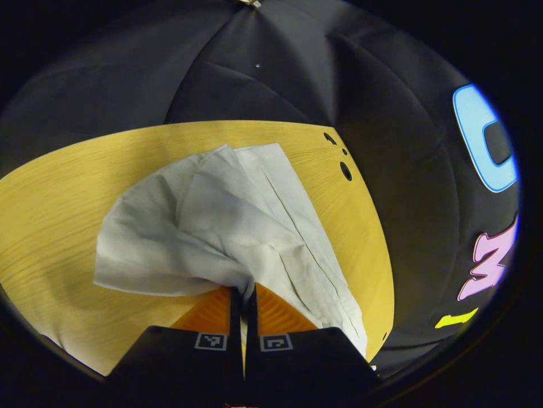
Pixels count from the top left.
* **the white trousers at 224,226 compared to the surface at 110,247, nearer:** the surface at 110,247
